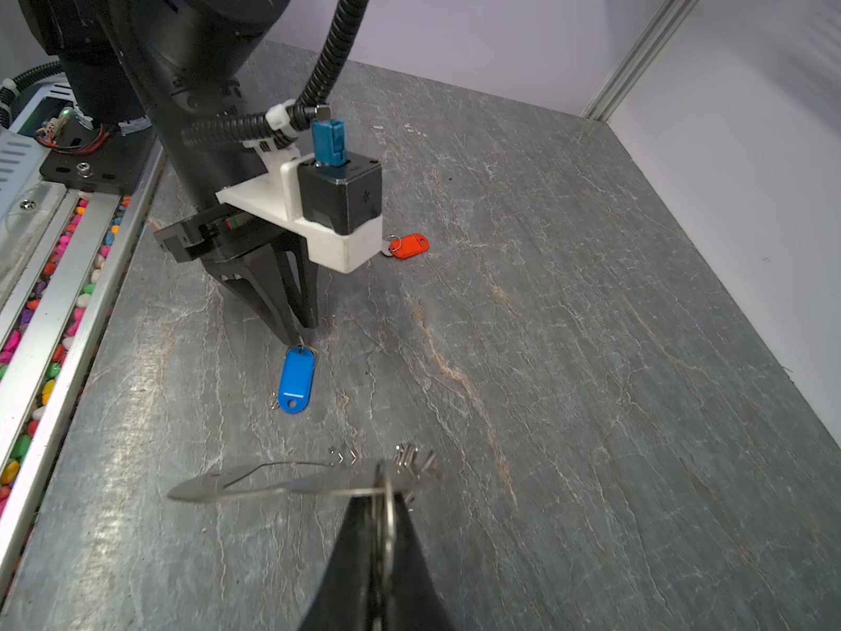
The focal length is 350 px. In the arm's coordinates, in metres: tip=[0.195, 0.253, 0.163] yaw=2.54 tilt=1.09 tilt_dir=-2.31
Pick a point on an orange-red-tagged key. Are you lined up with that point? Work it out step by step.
Orange-red-tagged key: at (408, 245)
Where the gripper would land if lowered straight down: (368, 505)
Gap right in the image: about 0.080 m
Gap up in the image: about 0.242 m
Image right, in the arm's axes = (cos(yaw), sin(yaw)) = (cos(2.54), sin(2.54)) = (-0.824, 0.566)
Image up, in the arm's axes = (-sin(yaw), cos(yaw)) = (-0.566, -0.824)
Move = gap right * image right + gap up * image up = 0.080 * (-0.824, 0.566) + 0.242 * (-0.566, -0.824) = (-0.203, -0.154) m
New position = tip + move = (0.195, 0.253) + (-0.203, -0.154) = (-0.008, 0.099) m
Length of the move = sqrt((-0.203)^2 + (-0.154)^2) = 0.255 m
Lined up (within 0.02 m)? 0.255 >= 0.02, so no
